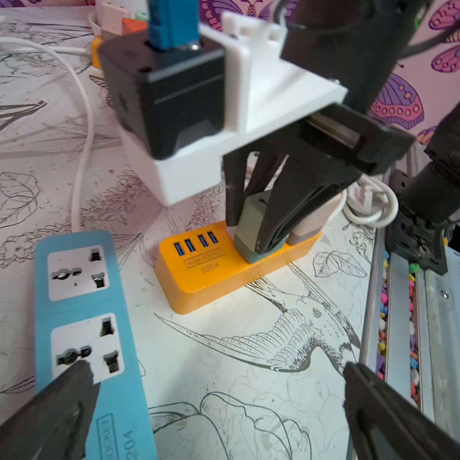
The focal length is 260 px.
(1) lateral offset of the blue socket strip at pixel (x=82, y=307) from the gripper fingers?
Solution: left 3.3 inches
(2) Lateral offset, tool tip to the orange socket strip at pixel (x=203, y=278)?
Solution: left 0.5 inches
(3) With 9 inches more along my pointing direction, would I still be short of the grey-green plug at pixel (x=249, y=237)? True or false?
Solution: false
(4) Determine the left-right offset of the grey-green plug at pixel (x=249, y=237) from the fingertips.
Solution: right 0.8 inches
(5) If the hand keeps moving straight where it points, how far until the fingertips are level with the orange socket strip at pixel (x=203, y=278)?
Solution: 3.6 inches
(6) Along the approach vector, what's the offset from the TCP to the blue socket strip at pixel (x=82, y=307)?
Solution: 2.2 inches
